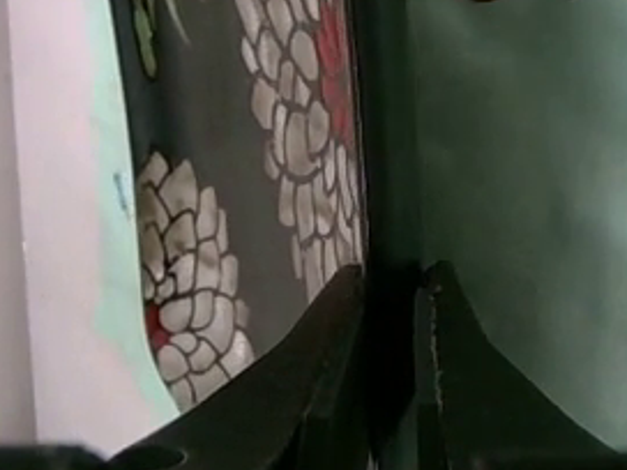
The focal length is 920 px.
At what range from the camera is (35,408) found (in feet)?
2.66

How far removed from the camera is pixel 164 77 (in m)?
0.27

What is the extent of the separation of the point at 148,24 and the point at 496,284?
13.0cm

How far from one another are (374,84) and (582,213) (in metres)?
0.05

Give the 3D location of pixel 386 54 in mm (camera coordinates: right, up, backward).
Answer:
(12, 29, -146)

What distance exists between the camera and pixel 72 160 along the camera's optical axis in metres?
0.55

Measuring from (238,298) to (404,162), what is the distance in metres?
0.13

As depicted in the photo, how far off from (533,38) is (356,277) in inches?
2.69

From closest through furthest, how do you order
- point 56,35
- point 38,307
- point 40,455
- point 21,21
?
point 40,455 < point 56,35 < point 21,21 < point 38,307

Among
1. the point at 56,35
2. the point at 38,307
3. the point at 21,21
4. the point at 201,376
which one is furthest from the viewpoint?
the point at 38,307

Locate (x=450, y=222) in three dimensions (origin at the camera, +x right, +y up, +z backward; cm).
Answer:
(3.1, 0.3, -20.4)

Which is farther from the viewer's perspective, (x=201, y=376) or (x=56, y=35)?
(x=56, y=35)

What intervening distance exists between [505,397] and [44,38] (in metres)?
0.53

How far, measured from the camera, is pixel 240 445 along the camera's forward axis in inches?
3.06

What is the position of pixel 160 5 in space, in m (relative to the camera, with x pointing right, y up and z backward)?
(-0.042, 0.063, -0.253)

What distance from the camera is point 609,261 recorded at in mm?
163

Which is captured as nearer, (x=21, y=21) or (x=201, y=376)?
(x=201, y=376)

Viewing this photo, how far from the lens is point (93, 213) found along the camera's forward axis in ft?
1.72

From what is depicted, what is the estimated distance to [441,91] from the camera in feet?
0.65

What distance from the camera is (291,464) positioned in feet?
0.24

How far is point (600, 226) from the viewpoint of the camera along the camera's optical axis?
0.534ft

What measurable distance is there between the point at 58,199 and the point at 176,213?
336 millimetres
